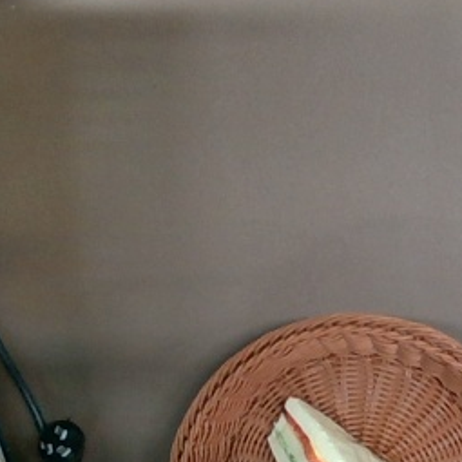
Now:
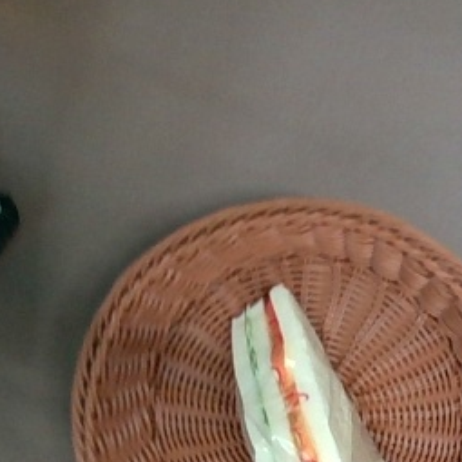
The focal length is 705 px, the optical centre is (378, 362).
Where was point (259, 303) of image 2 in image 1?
[281, 417]
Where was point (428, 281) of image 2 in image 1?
[397, 346]
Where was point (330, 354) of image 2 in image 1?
[351, 430]
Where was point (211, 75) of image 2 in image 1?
[172, 266]
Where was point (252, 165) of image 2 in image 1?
[231, 317]
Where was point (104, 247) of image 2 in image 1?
[151, 425]
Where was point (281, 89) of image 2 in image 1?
[227, 253]
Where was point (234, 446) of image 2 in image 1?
out of view
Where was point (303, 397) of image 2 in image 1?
out of view
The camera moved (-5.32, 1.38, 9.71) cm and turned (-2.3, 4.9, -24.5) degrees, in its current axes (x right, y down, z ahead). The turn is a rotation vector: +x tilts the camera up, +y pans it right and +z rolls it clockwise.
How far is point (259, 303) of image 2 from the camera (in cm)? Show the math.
Same point in image 1: (281, 417)
Lens distortion: small
With the camera's turn undone = (281, 417) rotated by (2.3, -4.9, 24.5) degrees = (212, 331)
Parallax in x = 212 - 259 = -47 px
Pixels from centre = 212 - 378 = -166 px
Depth = (focal length * move right - pixels from centre * move ahead) / parallax = (705 * (-5.32) - (-166) * 9.71) / (-47) = (-3750.6 - (-1611.86)) / (-47) = -2138.74 / (-47) = 45.5 cm
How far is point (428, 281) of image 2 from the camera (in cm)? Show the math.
Same point in image 1: (397, 346)
Lens distortion: small
With the camera's turn undone = (397, 346) rotated by (2.3, -4.9, 24.5) degrees = (349, 315)
Parallax in x = 349 - 428 = -79 px
Pixels from centre = 349 - 378 = -29 px
Depth = (focal length * move right - pixels from centre * move ahead) / parallax = (705 * (-5.32) - (-29) * 9.71) / (-79) = (-3750.6 - (-281.59)) / (-79) = -3469.01 / (-79) = 43.9 cm
